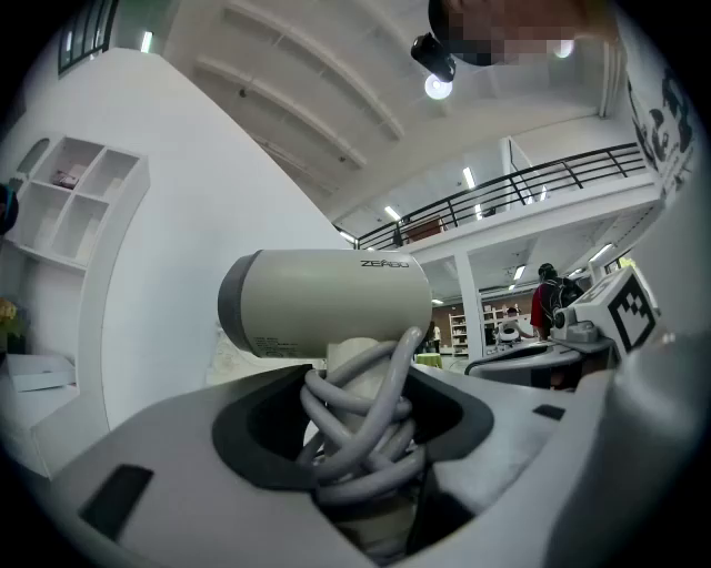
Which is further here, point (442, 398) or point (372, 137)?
point (372, 137)

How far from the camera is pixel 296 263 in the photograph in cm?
10.4

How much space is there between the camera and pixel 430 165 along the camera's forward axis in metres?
3.643

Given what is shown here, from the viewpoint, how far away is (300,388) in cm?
9.3

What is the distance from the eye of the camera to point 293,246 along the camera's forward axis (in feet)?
4.150

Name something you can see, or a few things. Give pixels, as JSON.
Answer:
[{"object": "grey cord", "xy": [367, 428]}]

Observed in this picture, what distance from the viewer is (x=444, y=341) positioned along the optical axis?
6905mm

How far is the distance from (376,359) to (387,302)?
35 millimetres

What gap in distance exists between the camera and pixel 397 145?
13.268ft

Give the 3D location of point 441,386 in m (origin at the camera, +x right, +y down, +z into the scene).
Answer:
(0.043, 0.051, 0.071)

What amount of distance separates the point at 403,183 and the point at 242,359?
5.343 meters

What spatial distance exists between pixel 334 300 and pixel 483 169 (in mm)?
6198

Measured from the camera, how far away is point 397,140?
3.857m

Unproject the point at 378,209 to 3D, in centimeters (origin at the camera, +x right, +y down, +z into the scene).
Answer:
(78.3, -257.4, 543.9)

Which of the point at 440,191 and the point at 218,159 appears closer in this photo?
the point at 218,159

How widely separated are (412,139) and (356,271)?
5.774 m

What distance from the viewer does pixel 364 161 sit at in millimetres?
4461

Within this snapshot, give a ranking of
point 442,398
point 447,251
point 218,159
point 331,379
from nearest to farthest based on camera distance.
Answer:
point 442,398, point 331,379, point 218,159, point 447,251
